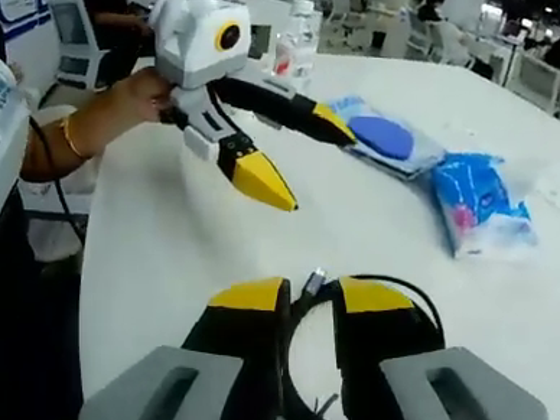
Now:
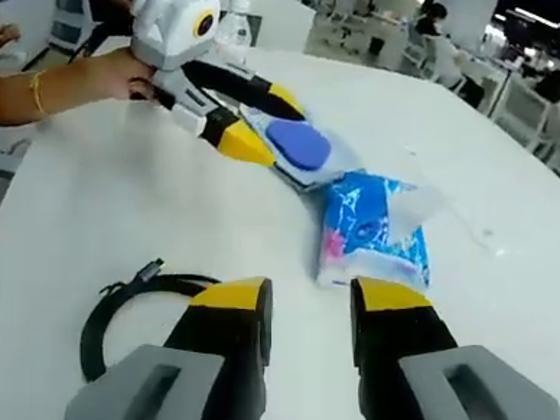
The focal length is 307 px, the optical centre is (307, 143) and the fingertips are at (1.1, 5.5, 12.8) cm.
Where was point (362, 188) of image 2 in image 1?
[469, 165]
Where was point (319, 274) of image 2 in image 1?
[457, 248]
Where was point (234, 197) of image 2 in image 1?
[342, 197]
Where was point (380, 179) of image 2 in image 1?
[476, 155]
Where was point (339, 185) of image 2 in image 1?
[444, 166]
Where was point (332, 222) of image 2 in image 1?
[454, 200]
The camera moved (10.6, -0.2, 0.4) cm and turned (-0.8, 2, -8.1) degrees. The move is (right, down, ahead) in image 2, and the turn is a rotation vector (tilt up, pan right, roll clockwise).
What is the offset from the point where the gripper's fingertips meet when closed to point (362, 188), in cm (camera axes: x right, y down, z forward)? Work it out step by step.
Same point in image 1: (469, 165)
Lens distortion: too large to triangulate
Depth by eye: about 31.4 cm
Right of the camera: about 5.8 cm
Down from the camera: about 4.6 cm
Offset = (right, down, depth) - fingertips = (5.8, 4.6, 31.4) - (1.1, 5.5, 12.8) = (4.7, -0.9, 18.6) cm
Is that point where the fingertips would close? no
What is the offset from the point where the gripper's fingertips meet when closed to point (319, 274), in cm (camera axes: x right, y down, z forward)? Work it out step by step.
Same point in image 1: (457, 248)
Lens distortion: too large to triangulate
Depth by eye: about 25.3 cm
Right of the camera: about 1.1 cm
Down from the camera: about 11.5 cm
Offset = (right, down, depth) - fingertips = (1.1, 11.5, 25.3) - (1.1, 5.5, 12.8) = (0.0, 6.0, 12.5) cm
Is that point where the fingertips would close? no
